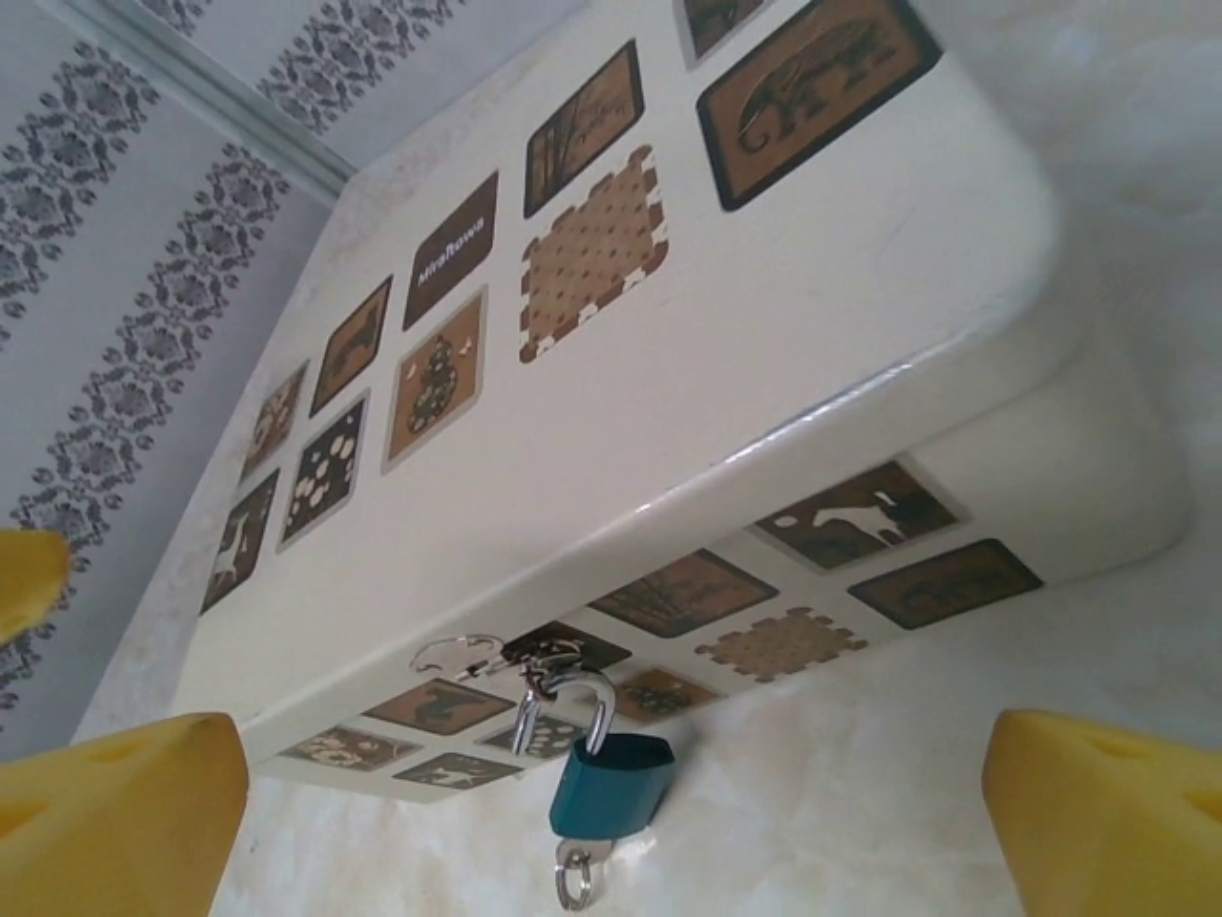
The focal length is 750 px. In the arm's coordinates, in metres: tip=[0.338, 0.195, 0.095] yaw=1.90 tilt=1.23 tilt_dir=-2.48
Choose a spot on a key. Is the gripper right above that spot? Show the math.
Key: pixel (573, 883)
Where the gripper would land: (918, 844)
Error right in the picture: about -0.094 m
Error up in the picture: about 0.004 m
Picture right, in the arm's axes = (cos(yaw), sin(yaw)) = (cos(1.90), sin(1.90)) = (-0.323, 0.946)
Picture up, in the arm's axes = (-sin(yaw), cos(yaw)) = (-0.946, -0.323)
Move = error right * picture right + error up * picture up = -0.094 * (-0.323, 0.946) + 0.004 * (-0.946, -0.323) = (0.027, -0.090) m
Goal = tip + move = (0.338, 0.195) + (0.027, -0.090) = (0.365, 0.105) m
Distance to move = sqrt(0.027^2 + (-0.090)^2) = 0.094 m
Lined up (within 0.02 m)? 0.094 >= 0.02, so no
